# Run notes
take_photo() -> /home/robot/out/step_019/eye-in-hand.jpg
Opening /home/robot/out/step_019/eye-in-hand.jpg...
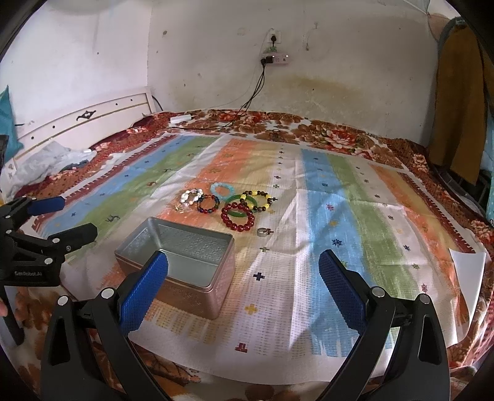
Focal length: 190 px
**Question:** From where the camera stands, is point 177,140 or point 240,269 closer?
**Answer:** point 240,269

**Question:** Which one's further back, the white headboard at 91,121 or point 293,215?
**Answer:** white headboard at 91,121

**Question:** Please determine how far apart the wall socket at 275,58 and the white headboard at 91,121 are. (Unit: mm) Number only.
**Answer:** 1133

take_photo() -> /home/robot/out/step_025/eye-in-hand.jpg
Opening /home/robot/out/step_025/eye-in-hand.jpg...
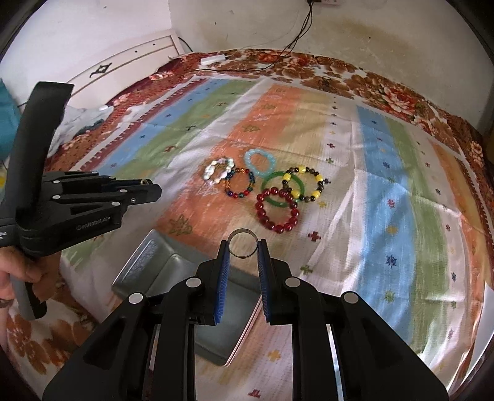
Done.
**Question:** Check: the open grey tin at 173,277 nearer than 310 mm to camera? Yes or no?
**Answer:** Yes

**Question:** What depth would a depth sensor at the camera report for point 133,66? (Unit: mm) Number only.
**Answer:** 724

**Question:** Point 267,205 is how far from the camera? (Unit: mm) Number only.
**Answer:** 293

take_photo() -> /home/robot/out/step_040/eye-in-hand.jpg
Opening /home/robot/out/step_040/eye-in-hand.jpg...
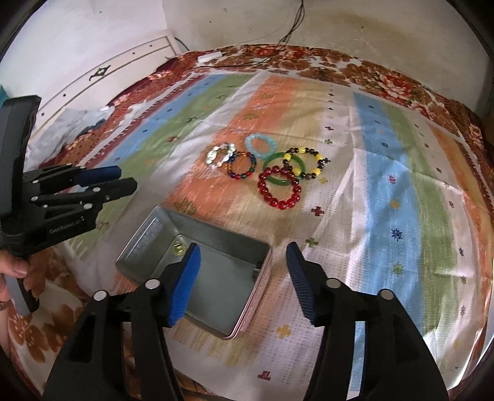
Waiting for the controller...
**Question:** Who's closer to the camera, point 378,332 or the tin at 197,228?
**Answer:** point 378,332

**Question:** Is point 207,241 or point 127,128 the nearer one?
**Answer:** point 207,241

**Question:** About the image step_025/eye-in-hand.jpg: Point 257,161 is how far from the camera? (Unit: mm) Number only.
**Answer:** 356

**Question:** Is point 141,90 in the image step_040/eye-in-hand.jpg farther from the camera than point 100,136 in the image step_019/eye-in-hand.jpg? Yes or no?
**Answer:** No

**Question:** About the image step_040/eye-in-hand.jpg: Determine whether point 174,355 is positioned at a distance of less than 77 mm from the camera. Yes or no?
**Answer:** No

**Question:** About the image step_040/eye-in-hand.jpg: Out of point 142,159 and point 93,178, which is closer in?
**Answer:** point 93,178

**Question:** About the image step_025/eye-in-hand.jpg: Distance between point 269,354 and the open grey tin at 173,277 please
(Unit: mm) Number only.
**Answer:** 153

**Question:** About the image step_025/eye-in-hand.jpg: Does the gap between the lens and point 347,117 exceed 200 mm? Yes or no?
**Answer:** Yes

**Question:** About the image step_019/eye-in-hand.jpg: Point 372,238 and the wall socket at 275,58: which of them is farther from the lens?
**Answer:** wall socket at 275,58

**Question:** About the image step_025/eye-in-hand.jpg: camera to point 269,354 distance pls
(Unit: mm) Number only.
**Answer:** 158

